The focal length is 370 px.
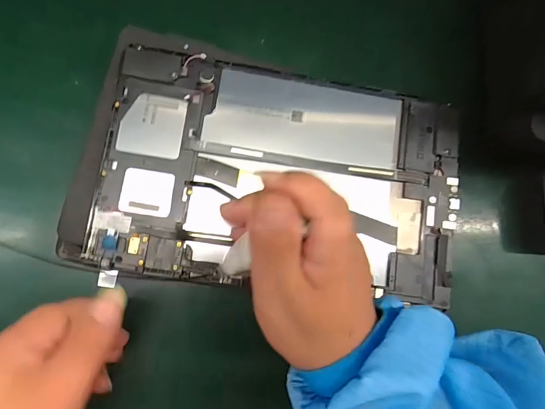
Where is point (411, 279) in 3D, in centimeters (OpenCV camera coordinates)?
(9.2, 5.0, 25.3)

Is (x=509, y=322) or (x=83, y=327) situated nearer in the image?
(x=83, y=327)

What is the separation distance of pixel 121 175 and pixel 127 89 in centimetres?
5.8

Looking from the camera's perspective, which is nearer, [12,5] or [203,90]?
[203,90]

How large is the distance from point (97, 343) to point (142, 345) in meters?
0.091

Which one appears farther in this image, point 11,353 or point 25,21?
point 25,21

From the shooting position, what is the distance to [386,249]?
0.258 metres

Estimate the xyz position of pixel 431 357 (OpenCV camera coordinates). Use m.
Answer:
(0.073, 0.071, 0.176)

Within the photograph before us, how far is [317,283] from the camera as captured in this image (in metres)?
0.168

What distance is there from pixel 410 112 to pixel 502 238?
0.141 m

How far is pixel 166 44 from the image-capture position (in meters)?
0.248

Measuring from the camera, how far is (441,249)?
0.856ft

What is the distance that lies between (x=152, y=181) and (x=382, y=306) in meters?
0.158

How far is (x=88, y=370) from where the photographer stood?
0.575 ft

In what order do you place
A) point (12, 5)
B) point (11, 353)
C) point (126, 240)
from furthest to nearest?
point (12, 5) > point (126, 240) > point (11, 353)

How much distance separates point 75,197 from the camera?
0.756 feet

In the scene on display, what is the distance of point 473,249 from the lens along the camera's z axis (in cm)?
29.8

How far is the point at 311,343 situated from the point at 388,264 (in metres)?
0.103

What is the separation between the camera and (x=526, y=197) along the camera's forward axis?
0.297 metres

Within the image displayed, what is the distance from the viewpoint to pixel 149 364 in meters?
0.261

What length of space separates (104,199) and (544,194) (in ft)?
1.026

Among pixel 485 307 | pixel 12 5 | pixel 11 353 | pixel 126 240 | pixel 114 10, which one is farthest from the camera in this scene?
pixel 114 10

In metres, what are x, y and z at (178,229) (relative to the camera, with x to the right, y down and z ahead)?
(-0.061, 0.016, 0.232)
